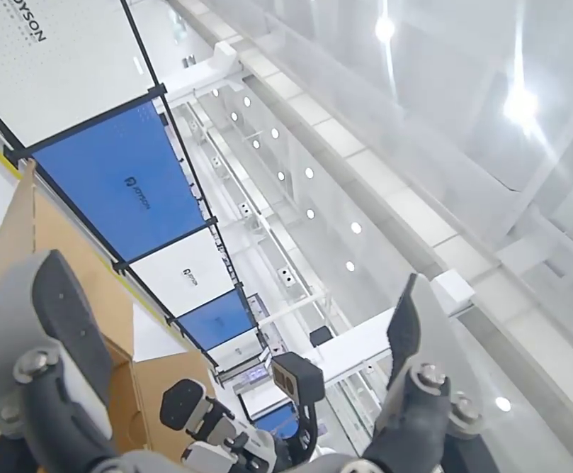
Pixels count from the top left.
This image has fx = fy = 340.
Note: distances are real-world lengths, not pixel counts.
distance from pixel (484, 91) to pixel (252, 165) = 201.9 inches
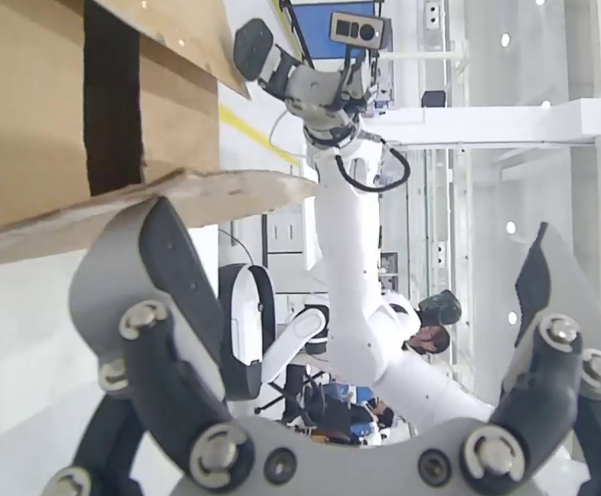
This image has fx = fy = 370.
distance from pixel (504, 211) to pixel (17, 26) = 286.2 inches
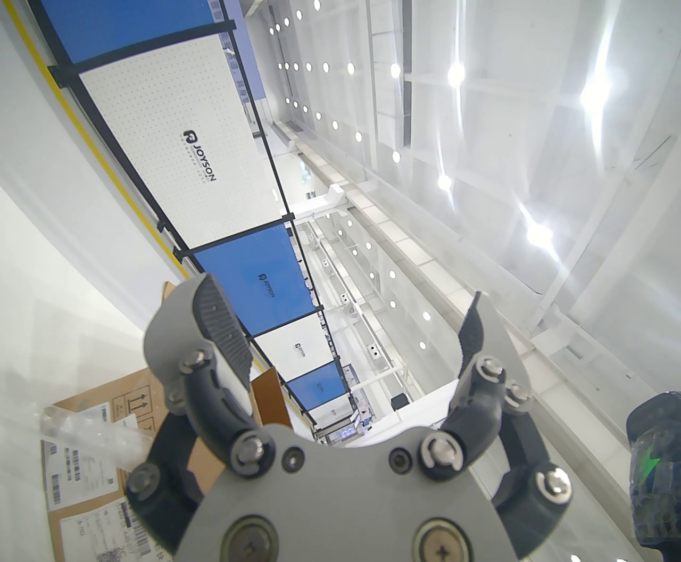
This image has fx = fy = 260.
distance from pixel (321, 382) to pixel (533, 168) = 199.5 inches
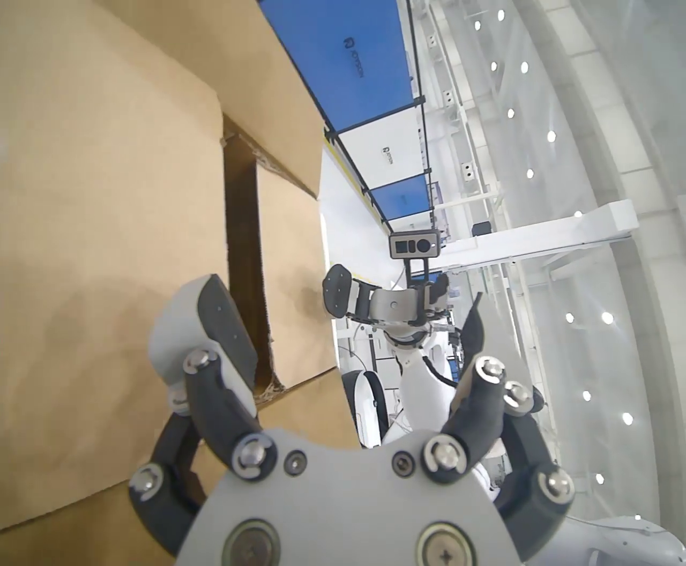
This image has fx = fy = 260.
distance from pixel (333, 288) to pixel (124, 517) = 8.6 inches
